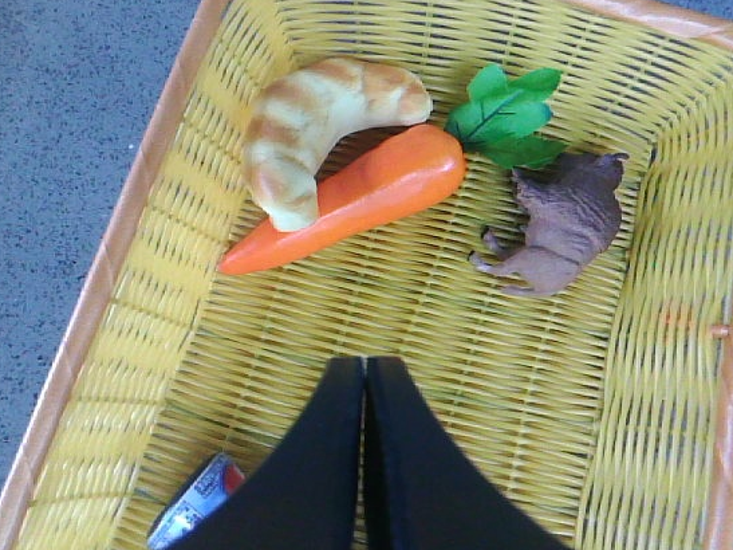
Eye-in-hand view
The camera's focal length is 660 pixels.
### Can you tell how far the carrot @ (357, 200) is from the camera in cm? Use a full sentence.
The distance between the lens and the carrot @ (357, 200) is 33.4 cm.

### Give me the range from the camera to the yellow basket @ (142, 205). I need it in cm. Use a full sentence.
The yellow basket @ (142, 205) sits 30.5 cm from the camera.

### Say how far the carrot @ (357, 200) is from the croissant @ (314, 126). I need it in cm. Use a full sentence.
The 3D distance between the carrot @ (357, 200) and the croissant @ (314, 126) comes to 4.3 cm.

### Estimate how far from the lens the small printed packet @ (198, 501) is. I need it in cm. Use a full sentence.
Looking through the camera, the small printed packet @ (198, 501) is about 29.1 cm away.

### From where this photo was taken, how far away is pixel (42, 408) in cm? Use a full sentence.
The scene depth at pixel (42, 408) is 28.1 cm.

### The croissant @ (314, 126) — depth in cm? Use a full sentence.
Measured from the camera, the croissant @ (314, 126) is 33.0 cm away.

